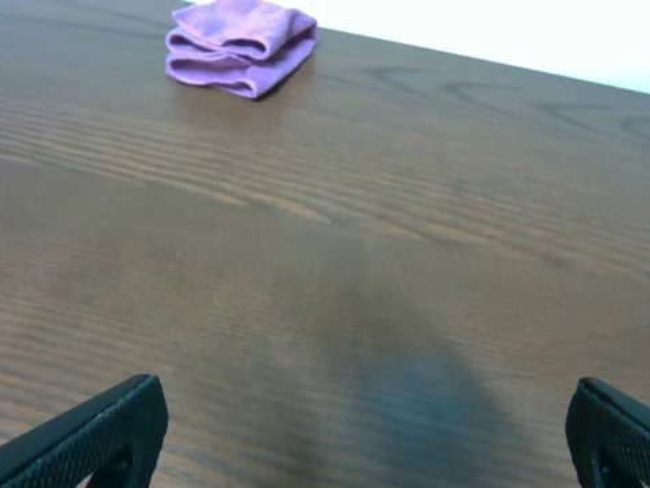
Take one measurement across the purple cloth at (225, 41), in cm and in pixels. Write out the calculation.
Physical size ≈ 12.9 cm
Endpoints: (172, 29), (303, 60)
Size in pixels = √((303 - 172)² + (60 - 29)²) = 135 px
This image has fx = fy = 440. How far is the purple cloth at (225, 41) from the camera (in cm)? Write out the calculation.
Depth = focal length × physical size / size in pixels = 440 × 12.9 / 135 = 42.0 cm
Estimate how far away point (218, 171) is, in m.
0.344
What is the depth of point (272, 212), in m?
0.321
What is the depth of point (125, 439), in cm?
8.1
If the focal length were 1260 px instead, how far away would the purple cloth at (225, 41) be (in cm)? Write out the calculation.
Depth = focal length × physical size / size in pixels = 1260 × 12.9 / 135 = 120.4 cm
